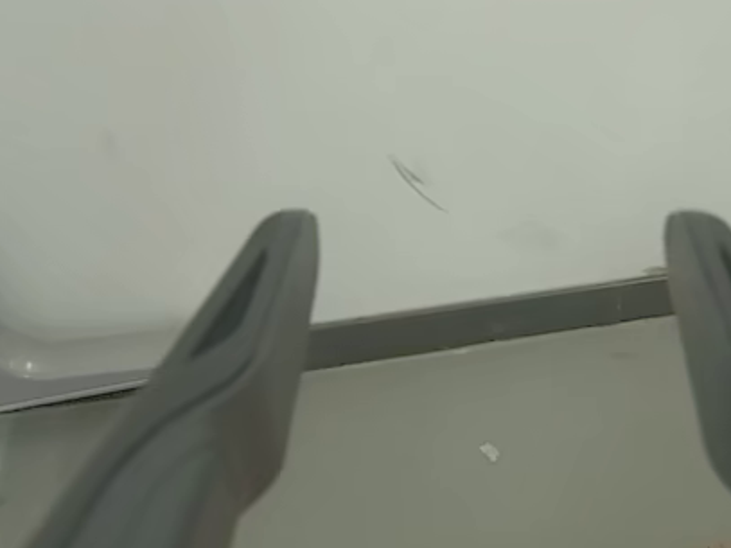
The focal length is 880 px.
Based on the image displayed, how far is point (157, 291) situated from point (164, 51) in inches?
8.06

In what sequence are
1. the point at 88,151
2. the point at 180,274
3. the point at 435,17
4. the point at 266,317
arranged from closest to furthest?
the point at 266,317 < the point at 435,17 < the point at 88,151 < the point at 180,274

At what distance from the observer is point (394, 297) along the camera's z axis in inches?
28.34

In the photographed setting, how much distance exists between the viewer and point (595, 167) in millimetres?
639

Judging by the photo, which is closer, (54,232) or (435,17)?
(435,17)

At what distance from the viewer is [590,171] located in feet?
2.104

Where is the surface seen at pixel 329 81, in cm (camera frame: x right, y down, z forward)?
(-2.5, -12.6, 59.0)

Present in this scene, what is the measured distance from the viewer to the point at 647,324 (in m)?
0.729

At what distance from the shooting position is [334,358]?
2.456ft

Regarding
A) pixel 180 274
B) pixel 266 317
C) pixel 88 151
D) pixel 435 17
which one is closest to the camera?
pixel 266 317

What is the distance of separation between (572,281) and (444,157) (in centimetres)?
16.5

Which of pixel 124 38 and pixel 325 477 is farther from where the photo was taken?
pixel 325 477

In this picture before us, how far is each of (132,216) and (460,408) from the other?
281 mm

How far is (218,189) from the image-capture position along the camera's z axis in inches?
25.44

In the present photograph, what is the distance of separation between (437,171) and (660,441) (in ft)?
0.835

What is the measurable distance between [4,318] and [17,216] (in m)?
0.098

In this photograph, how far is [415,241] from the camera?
0.682m

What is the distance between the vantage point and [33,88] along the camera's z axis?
1.946ft

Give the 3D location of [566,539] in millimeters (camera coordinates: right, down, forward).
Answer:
(134, 175, 608)

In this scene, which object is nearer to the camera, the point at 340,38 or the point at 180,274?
the point at 340,38

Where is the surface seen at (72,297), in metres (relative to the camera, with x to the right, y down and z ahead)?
(-0.214, 0.015, 0.708)

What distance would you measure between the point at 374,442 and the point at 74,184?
28.3 centimetres

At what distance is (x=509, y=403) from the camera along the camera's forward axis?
698 millimetres
